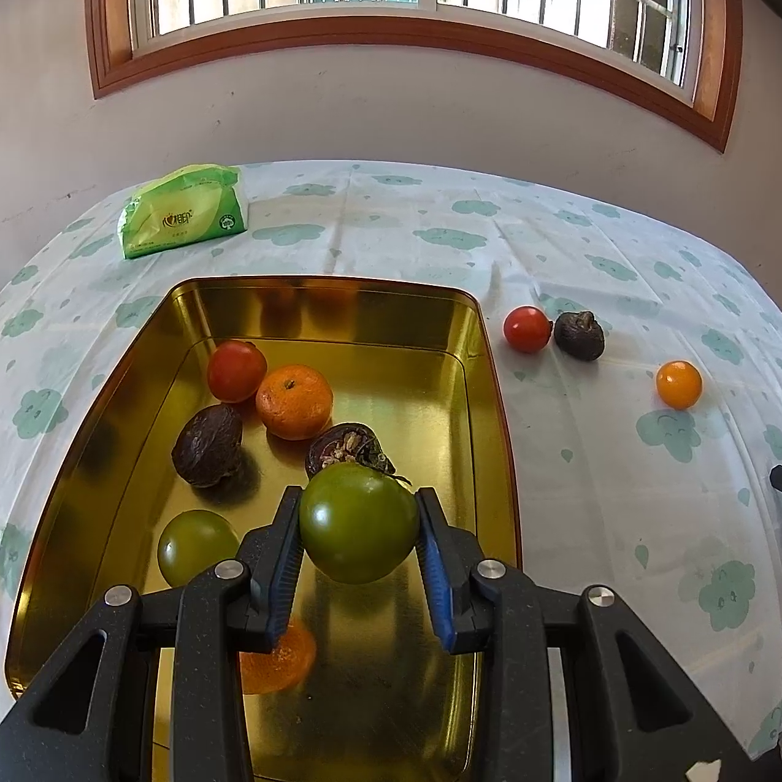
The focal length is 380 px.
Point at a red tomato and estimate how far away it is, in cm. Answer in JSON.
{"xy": [524, 326], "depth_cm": 22.0}
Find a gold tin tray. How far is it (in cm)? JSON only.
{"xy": [385, 705], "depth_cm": 11.1}
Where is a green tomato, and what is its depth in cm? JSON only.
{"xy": [357, 517], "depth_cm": 9.6}
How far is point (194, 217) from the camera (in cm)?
31.0
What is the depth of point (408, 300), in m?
0.199
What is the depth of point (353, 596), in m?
0.142
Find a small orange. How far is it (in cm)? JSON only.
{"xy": [293, 401], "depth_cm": 17.2}
